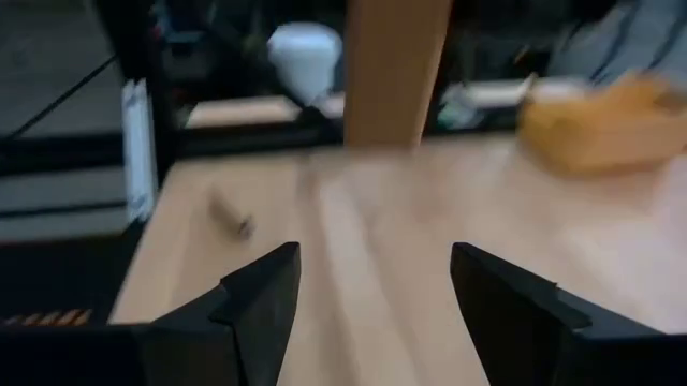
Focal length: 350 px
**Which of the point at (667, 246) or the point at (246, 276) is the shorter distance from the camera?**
point at (246, 276)

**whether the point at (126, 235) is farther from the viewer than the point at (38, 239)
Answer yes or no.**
no

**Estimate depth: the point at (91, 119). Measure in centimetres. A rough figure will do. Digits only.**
239

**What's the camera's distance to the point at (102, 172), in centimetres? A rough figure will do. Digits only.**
45

